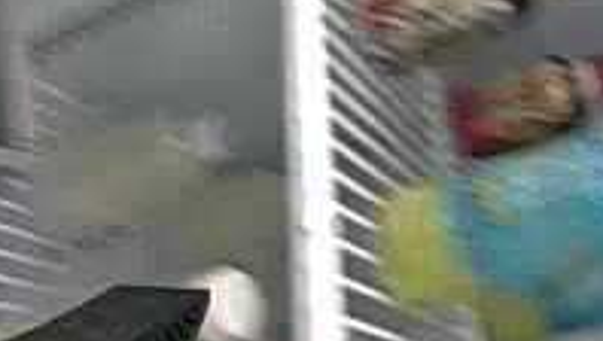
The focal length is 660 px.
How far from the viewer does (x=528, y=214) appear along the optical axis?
279 millimetres

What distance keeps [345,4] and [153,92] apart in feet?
0.86

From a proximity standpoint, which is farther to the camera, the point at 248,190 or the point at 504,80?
the point at 248,190

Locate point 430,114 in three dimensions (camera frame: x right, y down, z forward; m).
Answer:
(0.090, -0.039, 0.455)

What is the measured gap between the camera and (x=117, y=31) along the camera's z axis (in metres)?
0.52

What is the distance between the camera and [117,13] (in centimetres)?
50.4

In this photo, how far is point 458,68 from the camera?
511mm

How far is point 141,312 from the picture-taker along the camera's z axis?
0.589 feet

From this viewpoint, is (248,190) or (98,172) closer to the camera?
(98,172)

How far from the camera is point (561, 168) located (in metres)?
0.28

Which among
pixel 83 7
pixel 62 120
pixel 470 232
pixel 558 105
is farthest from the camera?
pixel 62 120

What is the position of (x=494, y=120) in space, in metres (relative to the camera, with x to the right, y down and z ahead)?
(0.140, -0.036, 0.466)

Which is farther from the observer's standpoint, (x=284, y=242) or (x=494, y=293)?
(x=284, y=242)

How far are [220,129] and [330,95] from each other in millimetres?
159

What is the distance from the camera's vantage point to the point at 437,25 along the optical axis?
0.35m

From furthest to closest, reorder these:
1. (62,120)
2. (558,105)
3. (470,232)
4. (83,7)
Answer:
(62,120)
(83,7)
(558,105)
(470,232)

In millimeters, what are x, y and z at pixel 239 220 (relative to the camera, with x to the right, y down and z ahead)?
(-50, 42, 601)

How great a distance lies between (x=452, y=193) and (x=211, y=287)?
0.503 feet

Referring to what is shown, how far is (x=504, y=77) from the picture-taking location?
1.550 feet

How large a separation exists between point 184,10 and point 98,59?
0.304 feet

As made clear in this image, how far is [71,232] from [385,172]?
270 millimetres

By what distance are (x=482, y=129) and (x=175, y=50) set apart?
24.7 cm

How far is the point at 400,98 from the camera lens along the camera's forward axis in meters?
0.41
